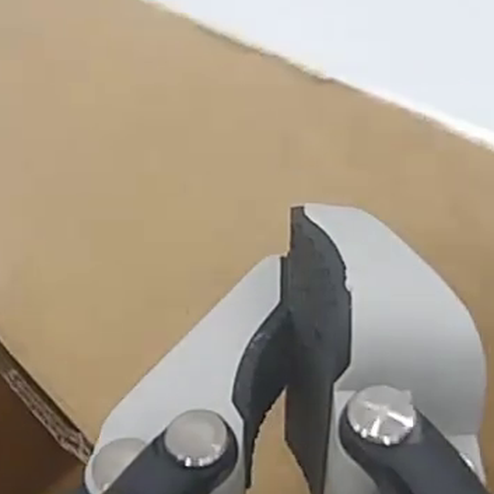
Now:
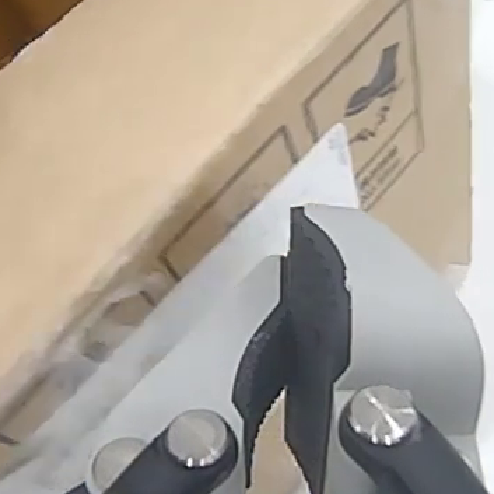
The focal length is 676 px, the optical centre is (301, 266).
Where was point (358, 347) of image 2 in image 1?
moved
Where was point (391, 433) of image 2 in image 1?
moved
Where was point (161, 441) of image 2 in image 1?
on the gripper
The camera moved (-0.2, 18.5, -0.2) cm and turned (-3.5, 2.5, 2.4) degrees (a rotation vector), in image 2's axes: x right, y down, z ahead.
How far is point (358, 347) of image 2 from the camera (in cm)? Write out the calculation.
Match in image 1: it moved, so can't triangulate
Depth ≈ 9.4 cm
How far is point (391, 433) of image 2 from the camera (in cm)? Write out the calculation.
Match in image 1: it moved, so can't triangulate
Depth ≈ 8.3 cm
